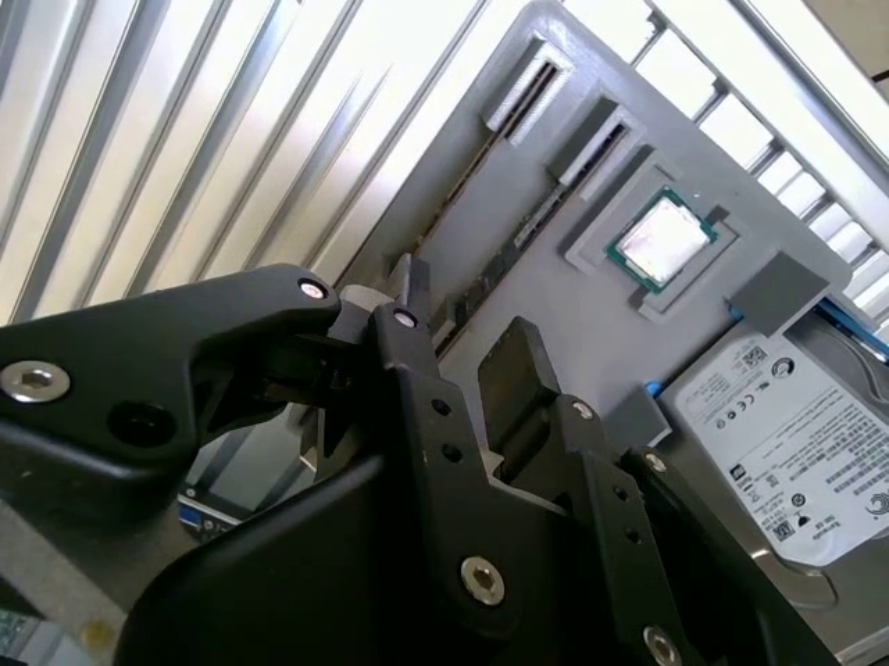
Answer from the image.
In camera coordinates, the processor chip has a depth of 23.9 cm.
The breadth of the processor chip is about 3.6 cm.
